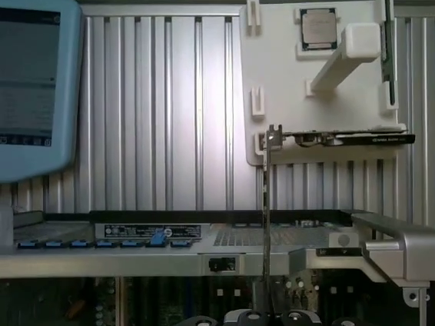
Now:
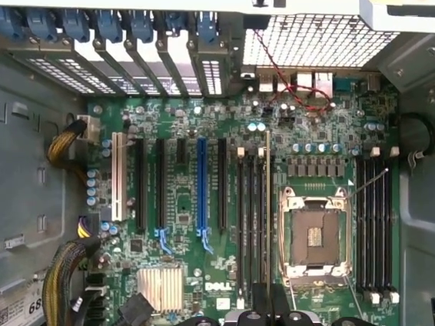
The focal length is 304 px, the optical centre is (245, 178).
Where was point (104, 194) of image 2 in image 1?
[110, 321]
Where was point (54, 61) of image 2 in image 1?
hidden
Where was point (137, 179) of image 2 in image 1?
[136, 312]
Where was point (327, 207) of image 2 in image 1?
out of view
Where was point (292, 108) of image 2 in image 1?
hidden
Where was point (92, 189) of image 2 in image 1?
[100, 320]
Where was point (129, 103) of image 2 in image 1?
hidden
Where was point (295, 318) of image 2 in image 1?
on the gripper
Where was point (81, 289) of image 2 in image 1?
out of view
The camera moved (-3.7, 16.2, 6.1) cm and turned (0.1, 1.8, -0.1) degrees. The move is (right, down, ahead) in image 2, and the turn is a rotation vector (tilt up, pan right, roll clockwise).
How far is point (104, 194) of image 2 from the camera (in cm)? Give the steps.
Match in image 1: (110, 321)
Lens distortion: small
Corrected for the turn = (110, 321) rotated by (-0.1, -1.8, 0.1) degrees = (98, 324)
Shift in y = 324 - 194 = 130 px
Pixels from centre = 324 - 178 = 146 px
Depth = (focal length * move down - pixels from centre * move ahead) / shift = (304 * 16.2 - 146 * 6.1) / 130 = (4924.8 - 890.6) / 130 = 4034.2 / 130 = 31.0 cm
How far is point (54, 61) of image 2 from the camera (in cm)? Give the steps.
Match in image 1: hidden, so can't triangulate
Depth ~ 21.6 cm
